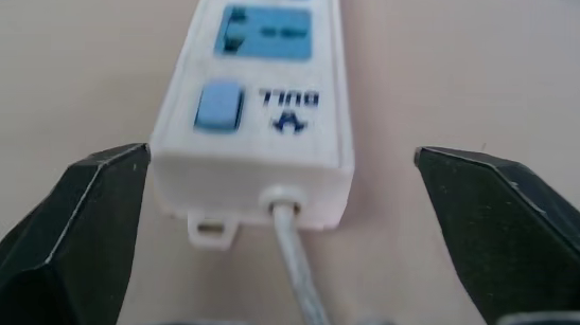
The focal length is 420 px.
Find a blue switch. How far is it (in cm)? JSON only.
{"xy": [217, 106], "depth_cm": 12.8}
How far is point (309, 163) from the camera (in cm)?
11.9
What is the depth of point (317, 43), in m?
0.157
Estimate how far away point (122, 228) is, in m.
0.081
